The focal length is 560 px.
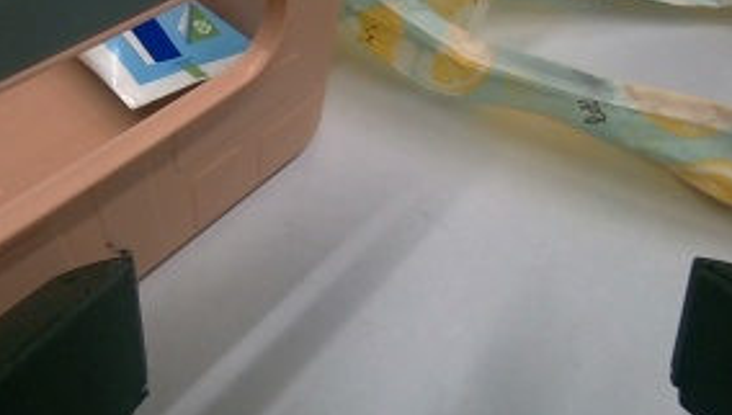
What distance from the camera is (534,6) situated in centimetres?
25.9

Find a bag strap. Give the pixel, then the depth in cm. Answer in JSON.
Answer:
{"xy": [635, 112], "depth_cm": 18.3}

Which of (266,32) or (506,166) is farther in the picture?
(506,166)

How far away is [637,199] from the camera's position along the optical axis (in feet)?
0.630

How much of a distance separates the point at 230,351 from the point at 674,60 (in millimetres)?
222

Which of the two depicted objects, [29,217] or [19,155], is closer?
[29,217]

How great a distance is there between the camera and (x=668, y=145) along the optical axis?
18.4cm

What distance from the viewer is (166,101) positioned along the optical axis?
0.179 m

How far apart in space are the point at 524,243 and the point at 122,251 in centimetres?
11.5

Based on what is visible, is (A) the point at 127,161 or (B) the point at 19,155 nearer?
(A) the point at 127,161

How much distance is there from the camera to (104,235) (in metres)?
0.121

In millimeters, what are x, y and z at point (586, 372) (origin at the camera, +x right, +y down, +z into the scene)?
(59, 45, 149)

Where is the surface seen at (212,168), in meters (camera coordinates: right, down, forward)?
(-0.039, -0.010, 0.141)

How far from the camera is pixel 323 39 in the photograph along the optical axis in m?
0.149

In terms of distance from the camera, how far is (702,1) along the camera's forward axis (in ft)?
0.865

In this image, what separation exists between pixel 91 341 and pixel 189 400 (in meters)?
0.068

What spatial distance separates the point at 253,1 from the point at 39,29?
127mm

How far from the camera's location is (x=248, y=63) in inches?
4.96
